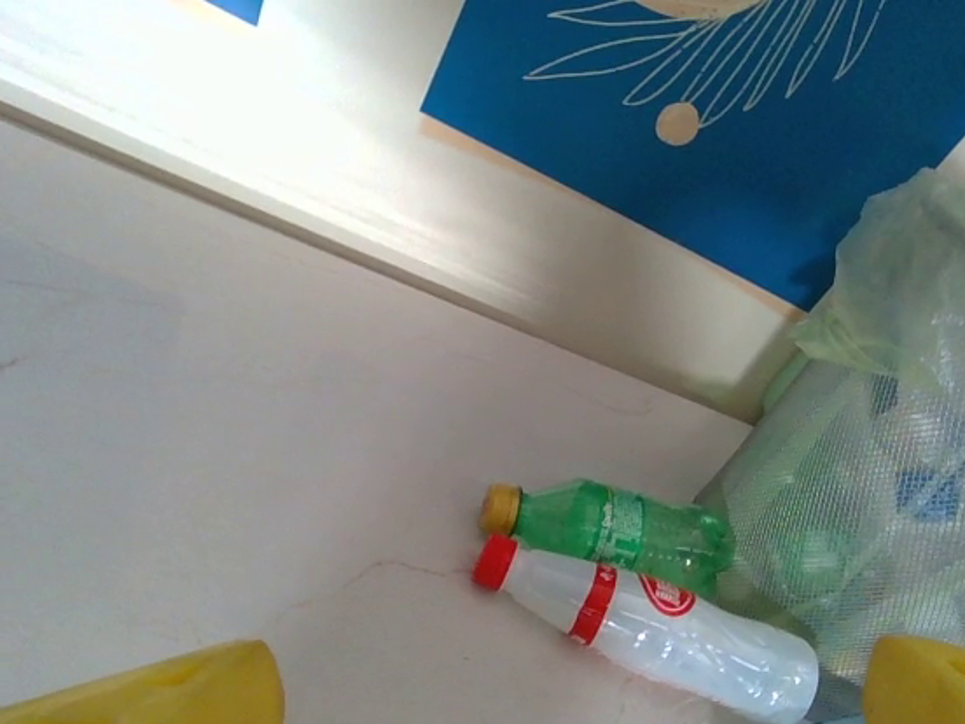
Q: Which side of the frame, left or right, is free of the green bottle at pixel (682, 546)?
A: left
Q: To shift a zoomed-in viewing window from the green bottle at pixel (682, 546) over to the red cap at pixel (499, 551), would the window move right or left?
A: left
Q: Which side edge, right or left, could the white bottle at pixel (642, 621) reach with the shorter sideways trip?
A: right
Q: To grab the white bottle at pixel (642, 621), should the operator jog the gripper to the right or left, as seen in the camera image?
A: right
